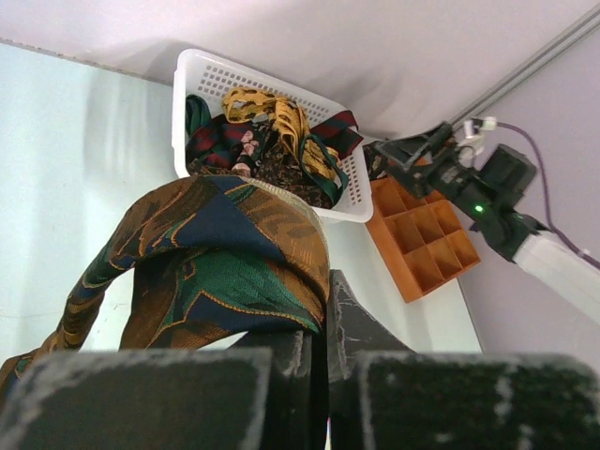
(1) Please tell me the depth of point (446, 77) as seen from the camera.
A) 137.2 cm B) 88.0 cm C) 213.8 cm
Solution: B) 88.0 cm
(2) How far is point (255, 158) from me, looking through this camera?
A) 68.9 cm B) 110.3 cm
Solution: A) 68.9 cm
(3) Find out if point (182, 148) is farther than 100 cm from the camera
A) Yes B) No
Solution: B) No
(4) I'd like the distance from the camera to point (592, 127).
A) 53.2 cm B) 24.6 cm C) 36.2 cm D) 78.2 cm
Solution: D) 78.2 cm
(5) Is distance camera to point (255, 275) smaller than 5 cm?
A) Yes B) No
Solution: B) No
